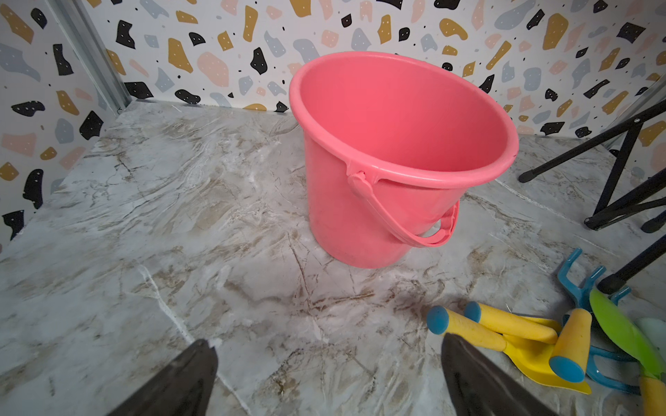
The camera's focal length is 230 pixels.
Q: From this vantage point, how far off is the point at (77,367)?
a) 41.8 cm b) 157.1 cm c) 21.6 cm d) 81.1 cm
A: c
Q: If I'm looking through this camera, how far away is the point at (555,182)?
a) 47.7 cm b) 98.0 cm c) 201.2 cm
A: a
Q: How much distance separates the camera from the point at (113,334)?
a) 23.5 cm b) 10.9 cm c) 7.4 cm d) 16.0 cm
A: a
